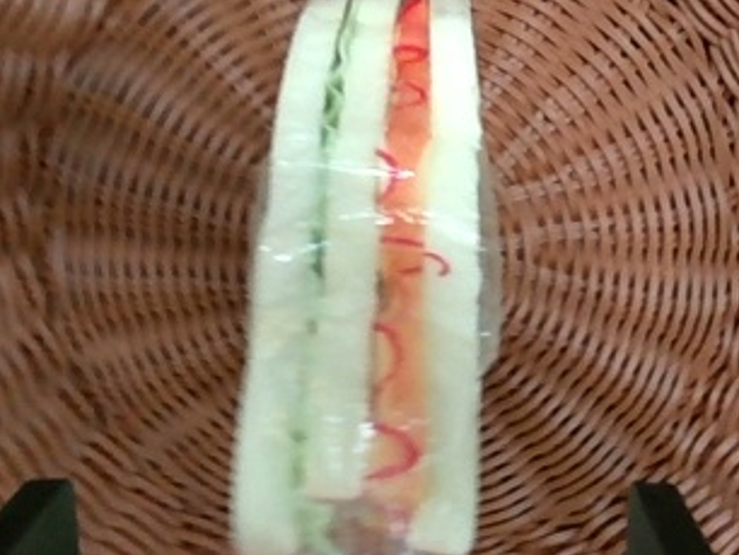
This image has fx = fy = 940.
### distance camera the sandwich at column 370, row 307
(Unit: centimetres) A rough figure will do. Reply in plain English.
In this image, the depth of the sandwich at column 370, row 307 is roughly 20 centimetres.

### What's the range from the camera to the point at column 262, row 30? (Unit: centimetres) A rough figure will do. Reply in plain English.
The estimated depth of the point at column 262, row 30 from the camera is 27 centimetres.

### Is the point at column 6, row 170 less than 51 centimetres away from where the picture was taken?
yes

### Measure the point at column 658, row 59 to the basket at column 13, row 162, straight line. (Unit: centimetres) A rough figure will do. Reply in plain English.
Straight-line distance, the point at column 658, row 59 to the basket at column 13, row 162: 19 centimetres.

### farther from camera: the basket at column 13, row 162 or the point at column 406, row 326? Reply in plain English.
Out of the basket at column 13, row 162 and the point at column 406, row 326, the one further from the camera is the basket at column 13, row 162.

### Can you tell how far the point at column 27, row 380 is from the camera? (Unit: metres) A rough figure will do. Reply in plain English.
The camera sees the point at column 27, row 380 at a depth of 0.29 metres.

